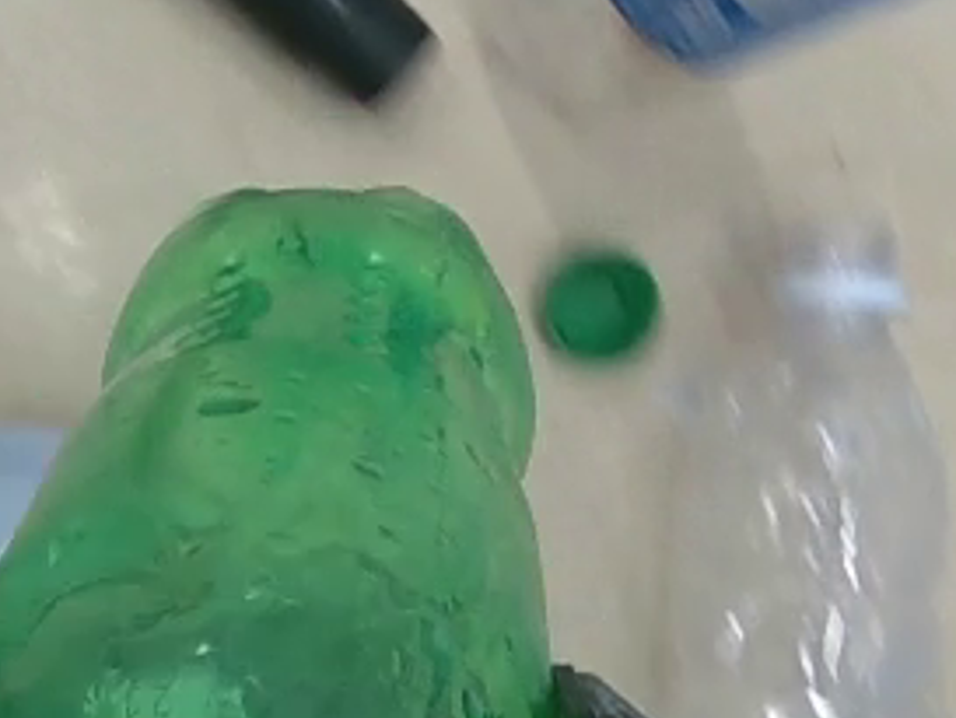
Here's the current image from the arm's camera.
Input: Quick one: is the green cap under 0.07 m wide?
Output: yes
Input: Depth to the green cap, please.
Output: Estimated at 0.358 m.
